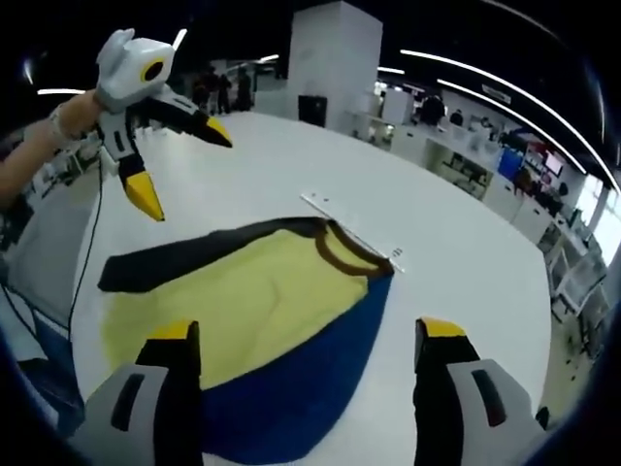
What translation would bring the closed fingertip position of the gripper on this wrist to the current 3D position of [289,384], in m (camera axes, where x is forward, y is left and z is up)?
(0.032, 0.028, -0.092)

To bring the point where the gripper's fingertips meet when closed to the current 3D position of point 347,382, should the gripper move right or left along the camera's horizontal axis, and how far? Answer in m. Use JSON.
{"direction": "right", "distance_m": 0.031}

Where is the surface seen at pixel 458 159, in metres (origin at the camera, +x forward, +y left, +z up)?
(3.148, -3.084, 1.504)

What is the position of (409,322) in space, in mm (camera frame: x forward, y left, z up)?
(242, -144, -124)

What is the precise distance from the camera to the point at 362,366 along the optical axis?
18.3 cm

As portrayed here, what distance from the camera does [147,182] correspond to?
0.135 meters

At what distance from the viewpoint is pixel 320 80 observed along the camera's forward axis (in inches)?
91.88

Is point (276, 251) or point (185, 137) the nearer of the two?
point (276, 251)

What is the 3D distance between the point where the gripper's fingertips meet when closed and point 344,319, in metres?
0.118

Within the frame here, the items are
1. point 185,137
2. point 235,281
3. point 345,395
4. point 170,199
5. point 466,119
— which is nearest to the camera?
point 345,395

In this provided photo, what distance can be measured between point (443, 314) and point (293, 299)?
0.764 ft

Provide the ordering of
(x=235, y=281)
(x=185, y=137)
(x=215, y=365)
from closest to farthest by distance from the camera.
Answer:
(x=215, y=365) < (x=235, y=281) < (x=185, y=137)

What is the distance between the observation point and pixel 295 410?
139 millimetres

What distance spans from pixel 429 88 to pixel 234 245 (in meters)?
6.637

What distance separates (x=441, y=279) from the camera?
0.996 ft

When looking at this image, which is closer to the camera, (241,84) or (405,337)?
(405,337)

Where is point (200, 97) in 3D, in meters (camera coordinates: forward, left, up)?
(3.896, 2.722, 3.483)

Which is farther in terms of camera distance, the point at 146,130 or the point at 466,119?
the point at 466,119

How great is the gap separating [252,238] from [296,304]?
0.136 metres

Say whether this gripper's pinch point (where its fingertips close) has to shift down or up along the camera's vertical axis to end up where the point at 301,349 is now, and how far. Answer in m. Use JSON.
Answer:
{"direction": "down", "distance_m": 0.068}

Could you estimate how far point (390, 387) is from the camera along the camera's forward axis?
173 mm

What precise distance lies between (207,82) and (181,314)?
229.25 inches

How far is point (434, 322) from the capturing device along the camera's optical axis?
0.301ft

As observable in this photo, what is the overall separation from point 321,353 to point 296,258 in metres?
0.158

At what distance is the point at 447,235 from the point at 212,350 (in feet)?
1.663

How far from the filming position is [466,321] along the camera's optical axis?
0.233m

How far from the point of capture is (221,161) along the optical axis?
0.626 m
